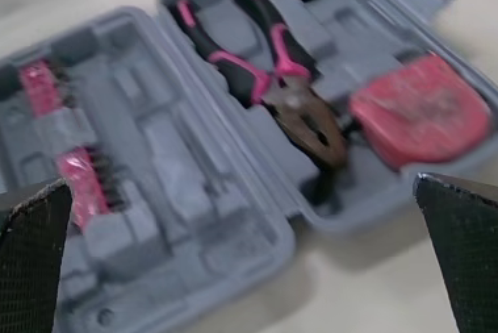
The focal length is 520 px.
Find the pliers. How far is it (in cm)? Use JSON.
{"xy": [298, 111], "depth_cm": 26.8}
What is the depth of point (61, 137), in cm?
28.3
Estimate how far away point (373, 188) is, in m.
0.249
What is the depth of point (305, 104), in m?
0.270
